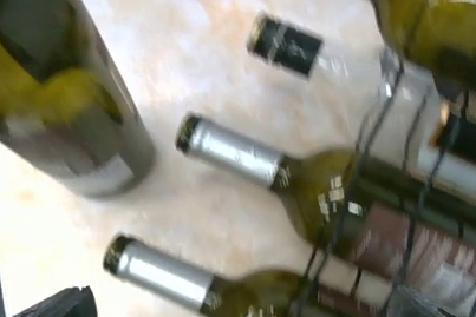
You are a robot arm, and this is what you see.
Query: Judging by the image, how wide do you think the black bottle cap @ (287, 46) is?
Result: Around 1.1 inches across.
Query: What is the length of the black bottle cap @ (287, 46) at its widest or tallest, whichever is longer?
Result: I make the black bottle cap @ (287, 46) about 1.9 inches.
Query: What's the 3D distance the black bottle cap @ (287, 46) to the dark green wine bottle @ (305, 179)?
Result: Straight line: 3.7 inches.
